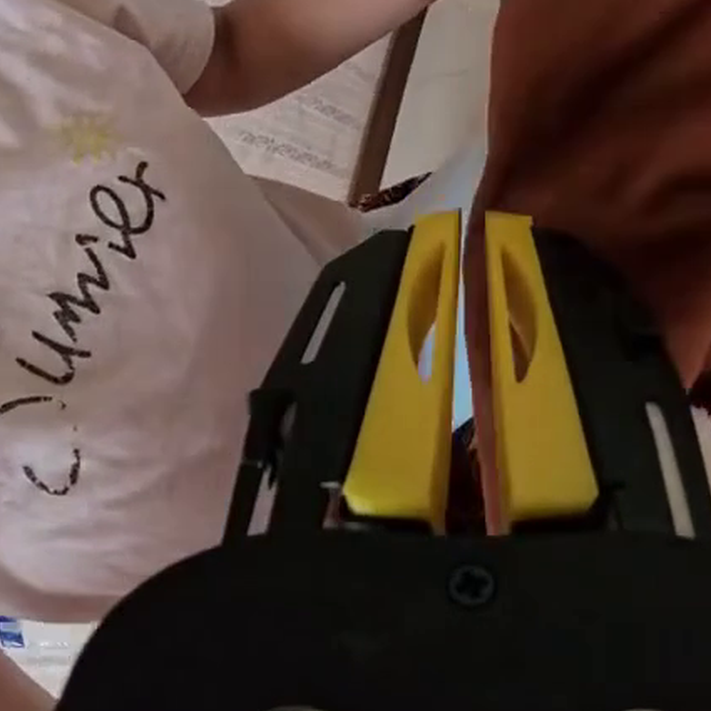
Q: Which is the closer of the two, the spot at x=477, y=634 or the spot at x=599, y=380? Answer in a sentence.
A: The spot at x=477, y=634 is nearer.
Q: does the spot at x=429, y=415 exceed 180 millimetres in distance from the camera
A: no
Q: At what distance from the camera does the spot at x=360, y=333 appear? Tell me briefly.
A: About 87 millimetres from the camera.
